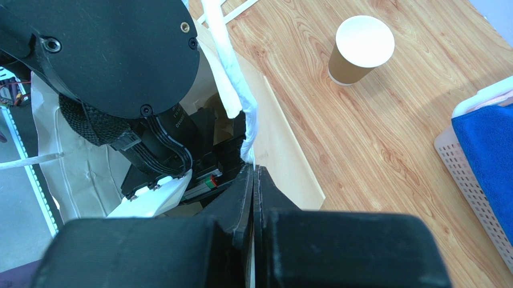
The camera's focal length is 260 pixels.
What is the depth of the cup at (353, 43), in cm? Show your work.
True span ≈ 8.5 cm
Opposite edges: (340, 24), (371, 70)
Span in the image = √((371 − 340)² + (70 − 24)²) = 55 px
Distance = focal length × true span / span in the image = 260 × 8.5 / 55 = 40.2 cm
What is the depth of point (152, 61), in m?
0.12
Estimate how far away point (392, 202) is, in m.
0.42
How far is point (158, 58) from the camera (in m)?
0.12
